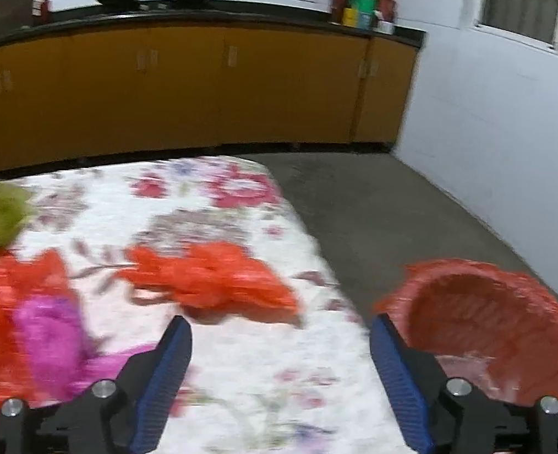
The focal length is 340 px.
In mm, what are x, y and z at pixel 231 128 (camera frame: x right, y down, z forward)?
(-247, -521, 1720)

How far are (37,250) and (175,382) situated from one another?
1.074 feet

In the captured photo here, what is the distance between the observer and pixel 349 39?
1.623 metres

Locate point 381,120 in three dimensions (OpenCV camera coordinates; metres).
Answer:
(0.643, -0.670, 1.991)

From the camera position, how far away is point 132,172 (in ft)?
1.528

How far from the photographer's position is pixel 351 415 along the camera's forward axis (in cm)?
20.8

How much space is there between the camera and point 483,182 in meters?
1.518

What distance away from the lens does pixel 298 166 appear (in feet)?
5.943

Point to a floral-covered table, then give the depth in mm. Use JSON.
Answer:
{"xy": [262, 375], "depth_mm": 233}

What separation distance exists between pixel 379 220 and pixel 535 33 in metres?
1.376

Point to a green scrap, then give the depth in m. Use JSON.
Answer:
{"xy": [1, 220], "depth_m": 0.219}

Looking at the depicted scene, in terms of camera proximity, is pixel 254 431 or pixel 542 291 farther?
pixel 542 291

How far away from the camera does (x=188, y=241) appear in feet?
1.175

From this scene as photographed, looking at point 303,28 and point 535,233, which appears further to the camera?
point 303,28

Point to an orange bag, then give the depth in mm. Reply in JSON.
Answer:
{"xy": [213, 280], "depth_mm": 263}

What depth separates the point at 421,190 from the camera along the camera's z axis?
177.1cm

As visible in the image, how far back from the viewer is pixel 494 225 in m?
1.472

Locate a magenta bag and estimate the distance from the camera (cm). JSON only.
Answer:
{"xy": [50, 336], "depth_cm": 17.0}

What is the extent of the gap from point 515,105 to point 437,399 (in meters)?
1.722

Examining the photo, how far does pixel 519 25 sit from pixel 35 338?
7.153 ft

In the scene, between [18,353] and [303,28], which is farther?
[303,28]
